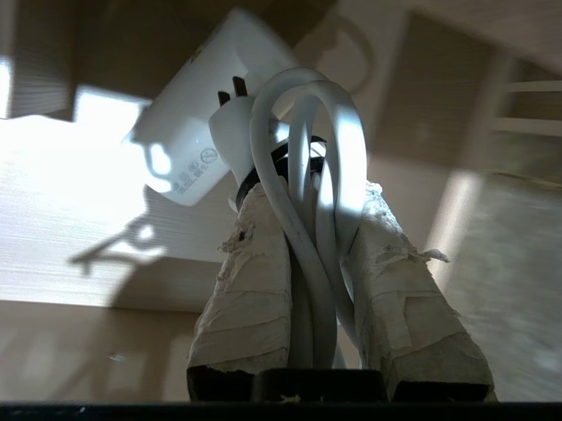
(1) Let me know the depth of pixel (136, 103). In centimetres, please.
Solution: Roughly 30.6 centimetres.
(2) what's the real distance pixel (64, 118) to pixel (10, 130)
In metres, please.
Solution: 0.040 metres
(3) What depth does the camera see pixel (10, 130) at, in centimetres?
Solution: I'd estimate 28.7 centimetres.
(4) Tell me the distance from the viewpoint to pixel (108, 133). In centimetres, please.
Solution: I'd say 30.7 centimetres.
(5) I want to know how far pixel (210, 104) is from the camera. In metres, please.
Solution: 0.223 metres or so.
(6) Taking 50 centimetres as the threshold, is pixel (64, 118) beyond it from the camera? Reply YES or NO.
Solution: NO
